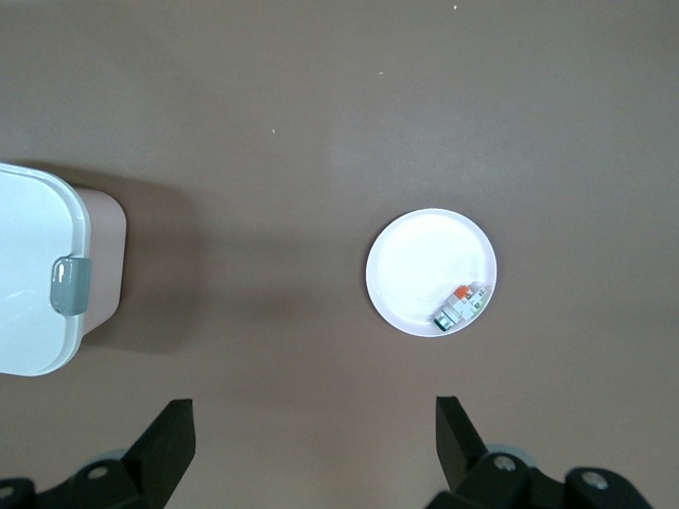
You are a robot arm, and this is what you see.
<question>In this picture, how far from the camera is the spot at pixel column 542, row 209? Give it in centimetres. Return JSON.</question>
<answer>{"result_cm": 58.1}</answer>
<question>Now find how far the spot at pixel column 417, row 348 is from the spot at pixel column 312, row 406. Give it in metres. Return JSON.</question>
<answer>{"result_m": 0.185}</answer>
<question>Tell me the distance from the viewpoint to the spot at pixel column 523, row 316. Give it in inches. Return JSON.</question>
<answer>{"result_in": 23.7}</answer>
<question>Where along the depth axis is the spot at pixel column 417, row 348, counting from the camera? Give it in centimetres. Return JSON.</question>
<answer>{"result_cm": 61.3}</answer>
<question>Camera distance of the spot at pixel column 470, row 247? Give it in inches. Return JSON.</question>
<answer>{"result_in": 23.1}</answer>
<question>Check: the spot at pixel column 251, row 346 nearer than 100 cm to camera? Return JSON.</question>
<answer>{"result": true}</answer>
